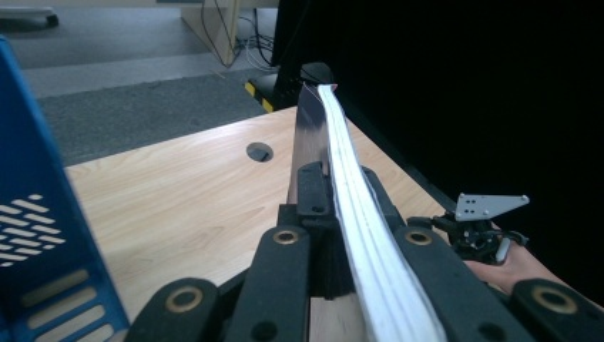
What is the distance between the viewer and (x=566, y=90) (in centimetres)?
91.4

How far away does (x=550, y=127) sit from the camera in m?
0.976

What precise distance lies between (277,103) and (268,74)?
304mm

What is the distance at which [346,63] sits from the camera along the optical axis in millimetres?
1658

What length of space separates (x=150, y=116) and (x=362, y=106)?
1035 millimetres

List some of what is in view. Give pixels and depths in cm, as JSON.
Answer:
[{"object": "tabletop", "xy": [178, 193], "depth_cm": 45.5}, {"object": "rack wall", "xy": [36, 235], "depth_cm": 28.5}]

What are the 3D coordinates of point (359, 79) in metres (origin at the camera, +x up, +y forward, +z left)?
(0.481, 1.611, -0.297)

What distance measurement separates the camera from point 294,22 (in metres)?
1.475

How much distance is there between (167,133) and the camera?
1.326 metres

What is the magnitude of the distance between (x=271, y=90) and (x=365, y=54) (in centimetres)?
53.6

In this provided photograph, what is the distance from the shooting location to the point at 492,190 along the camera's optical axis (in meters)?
1.183

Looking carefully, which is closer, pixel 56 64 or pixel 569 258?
pixel 569 258

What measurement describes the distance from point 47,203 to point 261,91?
1.488m

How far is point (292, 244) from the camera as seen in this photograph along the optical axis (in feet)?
0.230

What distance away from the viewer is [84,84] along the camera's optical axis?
136.7 centimetres

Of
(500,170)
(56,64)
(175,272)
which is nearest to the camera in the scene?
(175,272)

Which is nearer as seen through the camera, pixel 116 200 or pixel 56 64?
pixel 116 200

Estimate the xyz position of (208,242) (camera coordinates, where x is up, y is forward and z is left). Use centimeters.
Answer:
(-9.7, 41.8, 12.8)
